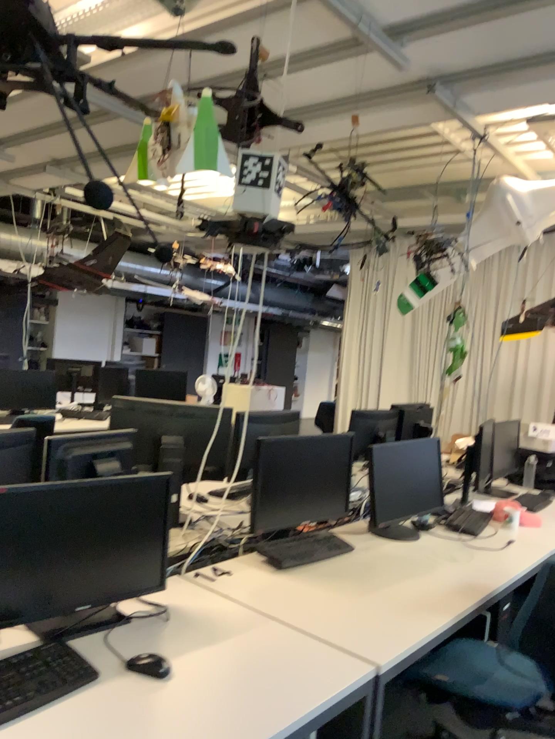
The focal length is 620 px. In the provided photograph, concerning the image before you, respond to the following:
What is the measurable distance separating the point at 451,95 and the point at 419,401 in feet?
7.02

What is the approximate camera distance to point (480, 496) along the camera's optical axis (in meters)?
3.72

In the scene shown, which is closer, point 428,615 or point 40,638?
point 40,638

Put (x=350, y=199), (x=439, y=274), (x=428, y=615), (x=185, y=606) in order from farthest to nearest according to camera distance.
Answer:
(x=439, y=274) > (x=350, y=199) > (x=428, y=615) > (x=185, y=606)

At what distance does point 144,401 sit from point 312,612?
53.6 inches

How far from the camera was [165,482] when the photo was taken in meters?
1.96

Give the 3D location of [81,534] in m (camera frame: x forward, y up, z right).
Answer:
(1.71, -0.46, -0.55)

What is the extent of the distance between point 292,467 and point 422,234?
4.48 ft

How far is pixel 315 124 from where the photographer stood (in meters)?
3.50

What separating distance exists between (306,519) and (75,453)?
95cm

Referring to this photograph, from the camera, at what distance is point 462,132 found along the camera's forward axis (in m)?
3.24

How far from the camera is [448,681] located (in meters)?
2.16

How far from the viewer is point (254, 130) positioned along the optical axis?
1919 mm

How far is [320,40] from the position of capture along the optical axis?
2.57 m

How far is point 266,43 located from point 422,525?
2321 mm

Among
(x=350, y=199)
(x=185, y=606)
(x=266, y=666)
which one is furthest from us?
(x=350, y=199)

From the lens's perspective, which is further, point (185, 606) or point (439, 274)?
point (439, 274)

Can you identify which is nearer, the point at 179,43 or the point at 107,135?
the point at 179,43

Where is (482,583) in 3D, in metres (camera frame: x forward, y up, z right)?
(2.31, -0.81, 0.76)

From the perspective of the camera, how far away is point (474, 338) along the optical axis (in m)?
4.70

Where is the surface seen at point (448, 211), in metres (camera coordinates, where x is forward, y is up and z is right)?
(3.15, 0.80, 0.87)

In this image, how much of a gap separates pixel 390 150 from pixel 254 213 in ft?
9.75

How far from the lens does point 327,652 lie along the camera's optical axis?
167 cm
